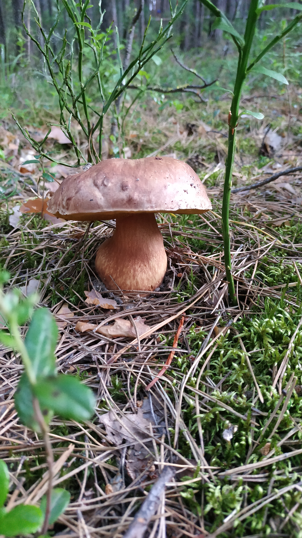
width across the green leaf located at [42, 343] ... 0.4 inches
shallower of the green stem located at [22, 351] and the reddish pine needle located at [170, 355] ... the green stem
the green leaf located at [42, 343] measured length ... 0.9 inches
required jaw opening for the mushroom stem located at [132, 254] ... 2.2 inches
